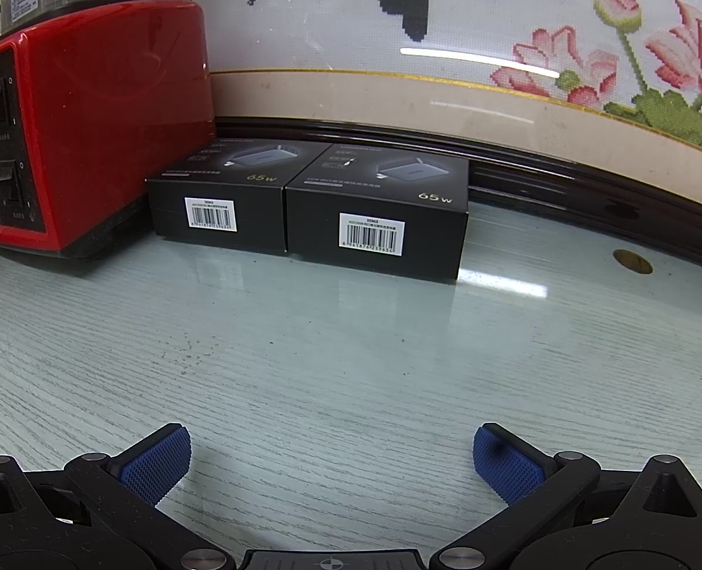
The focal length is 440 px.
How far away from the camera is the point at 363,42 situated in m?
0.337

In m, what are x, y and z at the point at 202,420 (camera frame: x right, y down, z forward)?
(-0.060, 0.054, 0.164)

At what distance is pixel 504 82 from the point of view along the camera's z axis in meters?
0.313

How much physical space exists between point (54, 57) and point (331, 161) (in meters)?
0.188

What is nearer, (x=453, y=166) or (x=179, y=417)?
(x=179, y=417)

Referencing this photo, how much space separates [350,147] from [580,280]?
18.4cm

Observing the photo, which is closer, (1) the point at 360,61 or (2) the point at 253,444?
(2) the point at 253,444

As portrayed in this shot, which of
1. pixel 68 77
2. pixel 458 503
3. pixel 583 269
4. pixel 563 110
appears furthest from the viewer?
pixel 563 110

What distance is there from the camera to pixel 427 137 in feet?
1.126

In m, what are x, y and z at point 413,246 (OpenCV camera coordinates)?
(0.034, -0.021, 0.241)

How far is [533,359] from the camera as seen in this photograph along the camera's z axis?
0.653 ft

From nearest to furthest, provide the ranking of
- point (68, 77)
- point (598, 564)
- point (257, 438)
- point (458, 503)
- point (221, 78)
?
point (598, 564)
point (458, 503)
point (257, 438)
point (68, 77)
point (221, 78)

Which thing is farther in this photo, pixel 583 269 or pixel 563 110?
pixel 563 110

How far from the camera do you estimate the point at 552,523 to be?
0.067m

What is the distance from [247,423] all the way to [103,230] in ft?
0.566

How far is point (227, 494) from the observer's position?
137mm

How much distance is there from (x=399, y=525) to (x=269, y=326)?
4.66 inches

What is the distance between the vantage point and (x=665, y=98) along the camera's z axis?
26.7 cm

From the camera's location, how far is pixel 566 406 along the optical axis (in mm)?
174

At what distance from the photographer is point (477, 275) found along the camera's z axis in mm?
260

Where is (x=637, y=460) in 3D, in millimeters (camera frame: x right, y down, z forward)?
(124, 71, 147)

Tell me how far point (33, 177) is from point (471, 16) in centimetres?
33.7

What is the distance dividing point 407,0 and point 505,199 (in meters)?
0.189
